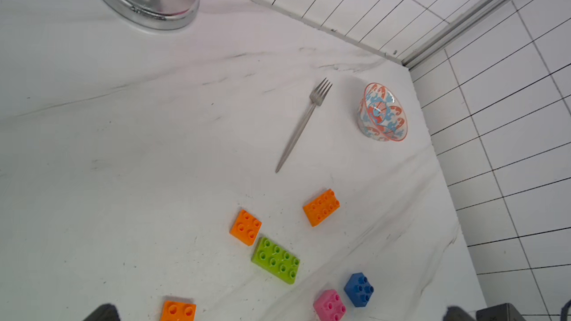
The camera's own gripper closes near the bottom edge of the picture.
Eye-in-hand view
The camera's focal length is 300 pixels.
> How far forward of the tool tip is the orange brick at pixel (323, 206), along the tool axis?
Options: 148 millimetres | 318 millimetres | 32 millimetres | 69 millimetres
318 millimetres
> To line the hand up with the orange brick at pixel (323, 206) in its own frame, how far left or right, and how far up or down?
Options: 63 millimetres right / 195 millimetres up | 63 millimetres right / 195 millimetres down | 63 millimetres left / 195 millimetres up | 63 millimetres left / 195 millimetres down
63 millimetres right / 195 millimetres down
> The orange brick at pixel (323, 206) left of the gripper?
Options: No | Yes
No
